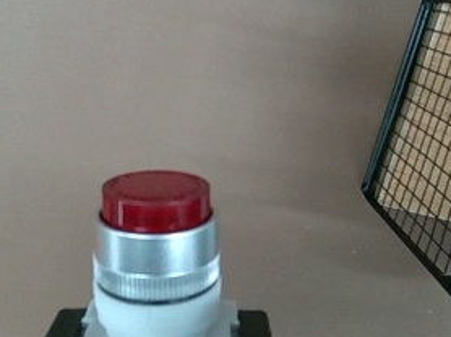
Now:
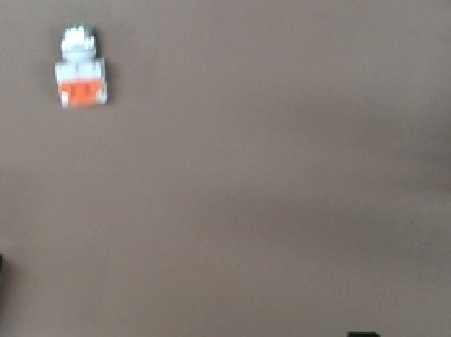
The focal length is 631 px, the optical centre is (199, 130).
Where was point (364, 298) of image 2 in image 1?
hidden
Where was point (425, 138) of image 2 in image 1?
[208, 138]
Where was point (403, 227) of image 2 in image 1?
hidden
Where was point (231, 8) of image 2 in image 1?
out of view
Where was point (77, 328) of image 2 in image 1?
out of view
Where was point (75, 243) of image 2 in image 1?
out of view
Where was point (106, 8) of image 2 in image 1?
out of view
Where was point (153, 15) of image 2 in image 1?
out of view
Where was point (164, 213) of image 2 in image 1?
out of view
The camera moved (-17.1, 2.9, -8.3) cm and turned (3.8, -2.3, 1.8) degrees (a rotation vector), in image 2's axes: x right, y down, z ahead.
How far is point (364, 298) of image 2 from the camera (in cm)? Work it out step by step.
Match in image 1: hidden, so can't triangulate
Depth ≈ 57.5 cm
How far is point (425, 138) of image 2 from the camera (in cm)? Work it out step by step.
Match in image 1: (208, 138)
Lens distortion: small
Corrected for the turn = (208, 138) rotated by (-3.8, 2.3, -1.8) degrees = (234, 179)
Shift in x = 234 − 425 = -191 px
Pixels from centre = 234 − 199 = 35 px
Depth = (focal length × move right − pixels from centre × move ahead) / shift = (631 × (-17.1) − 35 × (-8.3)) / (-191) = (-10790.1 − (-290.5)) / (-191) = -10499.6 / (-191) = 55.0 cm
